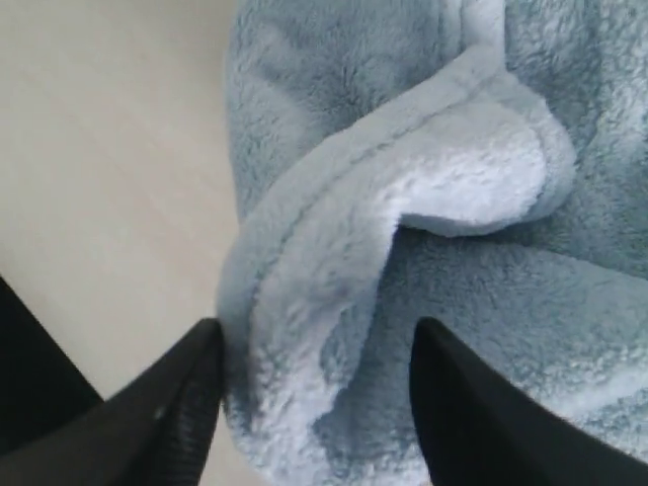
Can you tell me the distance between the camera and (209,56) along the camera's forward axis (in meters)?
0.206

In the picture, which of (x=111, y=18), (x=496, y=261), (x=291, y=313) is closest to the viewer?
(x=291, y=313)

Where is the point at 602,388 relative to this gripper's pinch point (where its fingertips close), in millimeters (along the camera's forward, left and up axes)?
(13, -75, -12)

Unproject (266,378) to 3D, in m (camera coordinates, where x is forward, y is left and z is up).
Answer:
(0.106, 0.012, -0.033)

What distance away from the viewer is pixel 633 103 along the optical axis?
0.160 metres

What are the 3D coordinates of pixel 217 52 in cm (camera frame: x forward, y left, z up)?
(20.5, 4.3, 7.0)

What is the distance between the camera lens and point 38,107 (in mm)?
226

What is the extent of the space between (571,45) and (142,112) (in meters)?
0.168

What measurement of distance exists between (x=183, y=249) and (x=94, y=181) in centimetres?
5.1

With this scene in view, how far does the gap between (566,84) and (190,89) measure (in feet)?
0.470

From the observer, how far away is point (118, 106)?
218mm

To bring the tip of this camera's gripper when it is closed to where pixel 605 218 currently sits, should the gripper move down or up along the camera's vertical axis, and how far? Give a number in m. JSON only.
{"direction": "up", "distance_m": 0.034}

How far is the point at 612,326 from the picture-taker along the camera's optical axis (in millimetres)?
140

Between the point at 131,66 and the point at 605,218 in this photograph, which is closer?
the point at 605,218

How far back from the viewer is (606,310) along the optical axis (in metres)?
0.144

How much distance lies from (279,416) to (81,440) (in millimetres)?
48

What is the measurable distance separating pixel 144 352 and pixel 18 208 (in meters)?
0.090

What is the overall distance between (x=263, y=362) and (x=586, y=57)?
14.2 centimetres

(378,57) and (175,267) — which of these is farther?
(175,267)

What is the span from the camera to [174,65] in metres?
0.210

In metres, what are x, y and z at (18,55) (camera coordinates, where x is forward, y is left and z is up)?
(0.223, 0.135, 0.074)

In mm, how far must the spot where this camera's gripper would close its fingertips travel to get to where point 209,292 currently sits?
116

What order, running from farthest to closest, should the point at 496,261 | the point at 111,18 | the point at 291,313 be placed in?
the point at 111,18 → the point at 496,261 → the point at 291,313

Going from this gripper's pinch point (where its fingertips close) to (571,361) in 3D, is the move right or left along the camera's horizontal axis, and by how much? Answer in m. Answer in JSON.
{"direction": "right", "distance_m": 0.067}

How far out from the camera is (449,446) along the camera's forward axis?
3.74 inches

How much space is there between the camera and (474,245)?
16.8 cm
